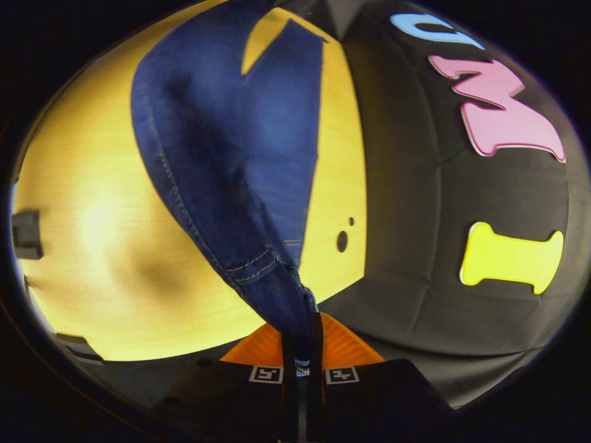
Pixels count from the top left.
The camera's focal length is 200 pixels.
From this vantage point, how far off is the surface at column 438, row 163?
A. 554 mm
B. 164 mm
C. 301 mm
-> C
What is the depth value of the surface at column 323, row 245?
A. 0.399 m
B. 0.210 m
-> A
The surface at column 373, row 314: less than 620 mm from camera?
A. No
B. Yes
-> B
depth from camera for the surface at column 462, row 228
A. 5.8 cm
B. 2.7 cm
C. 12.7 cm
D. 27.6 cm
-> D
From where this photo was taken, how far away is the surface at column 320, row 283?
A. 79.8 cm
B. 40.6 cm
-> B
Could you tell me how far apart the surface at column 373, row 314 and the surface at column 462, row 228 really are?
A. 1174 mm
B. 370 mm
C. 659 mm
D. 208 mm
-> B
